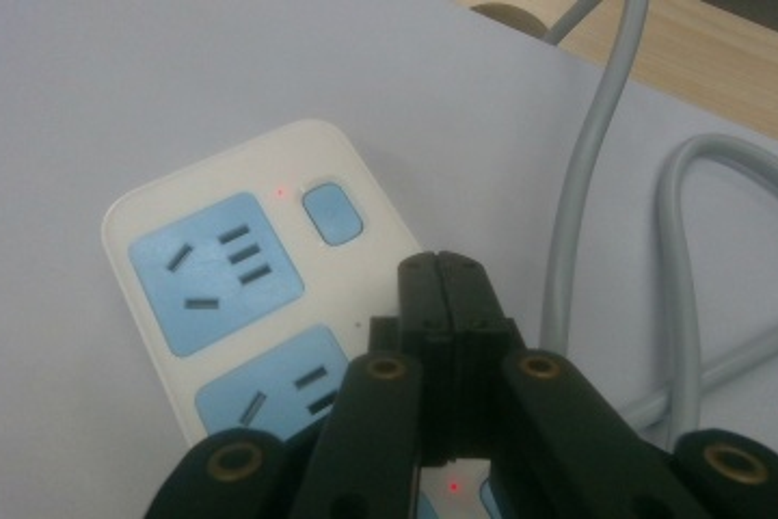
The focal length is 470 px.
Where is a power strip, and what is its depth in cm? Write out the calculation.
Pixel: (256, 243)
Edges: (146, 342), (406, 230)
Size in the image = √((406 − 146)² + (342 − 230)²) = 283 px
Real size ≈ 6.9 cm
Distance from the camera = focal length × real size / size in the image = 470 × 6.9 / 283 = 11.5 cm
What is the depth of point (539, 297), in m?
0.153
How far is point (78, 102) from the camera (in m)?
0.166
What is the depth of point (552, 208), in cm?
16.6
